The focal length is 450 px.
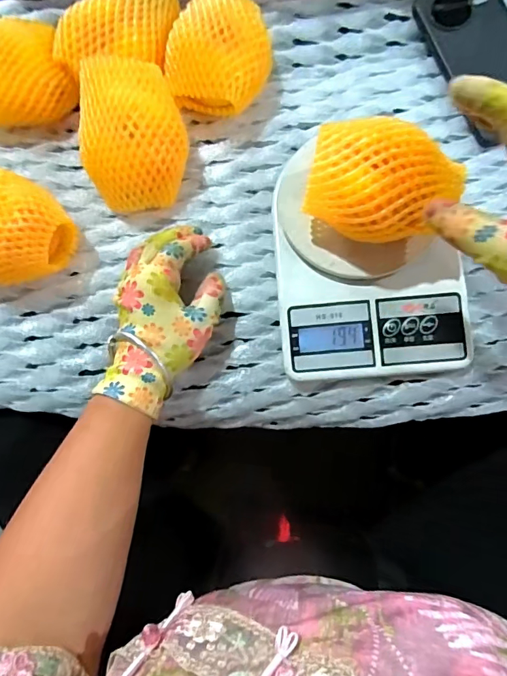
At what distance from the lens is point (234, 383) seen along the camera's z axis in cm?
38.6

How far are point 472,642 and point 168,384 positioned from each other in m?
0.253

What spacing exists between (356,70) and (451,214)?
0.797 feet

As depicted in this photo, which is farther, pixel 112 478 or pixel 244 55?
pixel 244 55

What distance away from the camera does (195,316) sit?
351 mm

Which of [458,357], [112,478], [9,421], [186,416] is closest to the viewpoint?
[112,478]

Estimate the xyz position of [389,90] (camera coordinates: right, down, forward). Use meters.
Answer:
(0.128, -0.233, 0.421)

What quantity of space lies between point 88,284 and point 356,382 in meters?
0.257

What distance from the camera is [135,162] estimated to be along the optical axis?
1.235 ft

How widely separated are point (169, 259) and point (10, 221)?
0.132 m

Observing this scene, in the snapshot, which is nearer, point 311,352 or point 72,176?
point 311,352

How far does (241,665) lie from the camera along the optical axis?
22.8 cm

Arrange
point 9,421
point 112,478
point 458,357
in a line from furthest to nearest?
point 9,421
point 458,357
point 112,478

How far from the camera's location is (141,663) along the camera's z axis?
0.790 ft

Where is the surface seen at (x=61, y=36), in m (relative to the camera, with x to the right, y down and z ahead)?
(-0.170, -0.266, 0.394)

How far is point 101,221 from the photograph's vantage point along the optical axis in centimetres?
42.3

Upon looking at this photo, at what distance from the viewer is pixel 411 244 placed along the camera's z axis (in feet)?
1.178

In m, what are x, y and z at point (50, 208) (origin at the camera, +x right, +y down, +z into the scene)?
(-0.169, -0.107, 0.372)

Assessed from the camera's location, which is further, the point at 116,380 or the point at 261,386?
the point at 261,386

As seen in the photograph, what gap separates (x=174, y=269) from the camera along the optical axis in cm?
35.6

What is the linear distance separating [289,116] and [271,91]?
3.1 centimetres

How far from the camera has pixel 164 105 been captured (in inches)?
14.89

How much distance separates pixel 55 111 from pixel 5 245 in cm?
15.4
